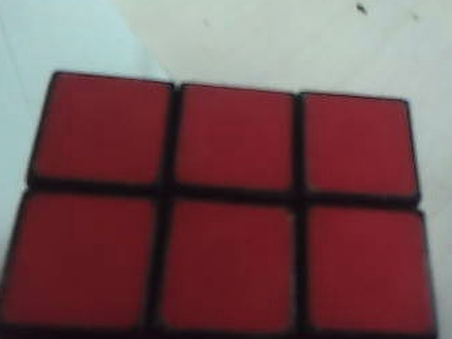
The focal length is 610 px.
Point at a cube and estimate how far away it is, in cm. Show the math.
Pixel: (82, 247)
Edge pixels: (7, 261), (148, 271)
Apparent size = sqrt((148 - 7)^2 + (271 - 261)^2) = 141 px
Actual size: about 1.7 cm
Distance = focal length * actual size / apparent size = 610 * 1.7 / 141 = 7.4 cm
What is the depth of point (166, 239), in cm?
8.2
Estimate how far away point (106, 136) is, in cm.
8.7
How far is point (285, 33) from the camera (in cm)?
21.6
